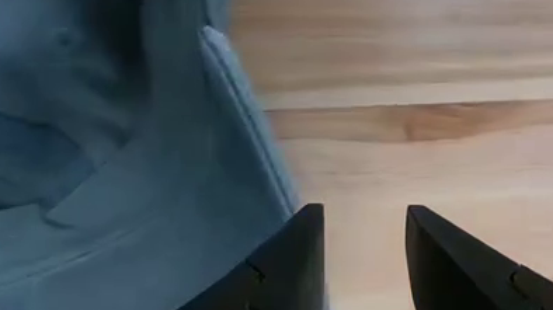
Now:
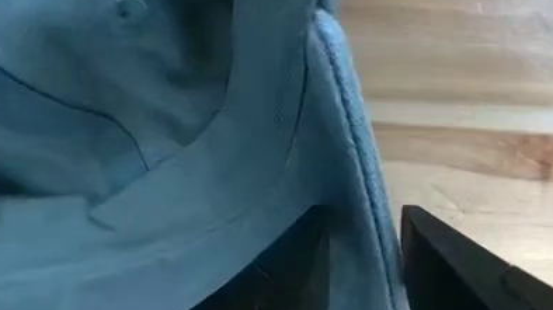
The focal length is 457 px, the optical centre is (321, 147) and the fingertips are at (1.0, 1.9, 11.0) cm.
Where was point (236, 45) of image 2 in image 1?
[149, 58]
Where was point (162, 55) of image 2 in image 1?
[99, 70]
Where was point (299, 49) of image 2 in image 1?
[197, 60]
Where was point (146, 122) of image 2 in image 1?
[88, 130]
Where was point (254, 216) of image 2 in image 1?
[185, 200]
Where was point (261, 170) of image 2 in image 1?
[185, 161]
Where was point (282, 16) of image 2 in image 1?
[180, 34]
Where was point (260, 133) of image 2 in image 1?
[178, 127]
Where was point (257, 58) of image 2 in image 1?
[168, 67]
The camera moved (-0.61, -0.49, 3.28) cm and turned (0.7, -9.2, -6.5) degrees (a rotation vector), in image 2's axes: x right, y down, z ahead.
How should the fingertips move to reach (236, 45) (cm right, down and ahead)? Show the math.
Match in image 1: (149, 58)
Lens distortion: small
Corrected for the turn = (149, 58) rotated by (-0.7, 9.2, 6.5) degrees = (239, 54)
Disparity in y = 54 - 45 = 9 px, too small to triangulate
Estimated depth ≈ 11.9 cm
Right of the camera = (x - centre x) · depth / focal length = (236 - 321) · 11.9 / 457 = -2.2 cm
Down from the camera = (y - centre y) · depth / focal length = (45 - 147) · 11.9 / 457 = -2.7 cm
Offset = (right, down, depth) - fingertips = (-2.2, -2.7, 11.9) - (1.0, 1.9, 11.0) = (-3.2, -4.6, 0.9) cm
Would the fingertips close on that exact spot? no
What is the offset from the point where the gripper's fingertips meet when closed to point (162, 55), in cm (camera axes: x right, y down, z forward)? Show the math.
Match in image 1: (99, 70)
Lens distortion: too large to triangulate
Estimated depth ≈ 12.4 cm
Right of the camera = (x - centre x) · depth / focal length = (162 - 321) · 12.4 / 457 = -4.3 cm
Down from the camera = (y - centre y) · depth / focal length = (55 - 147) · 12.4 / 457 = -2.5 cm
Offset = (right, down, depth) - fingertips = (-4.3, -2.5, 12.4) - (1.0, 1.9, 11.0) = (-5.3, -4.4, 1.4) cm
Would the fingertips close on that exact spot? no
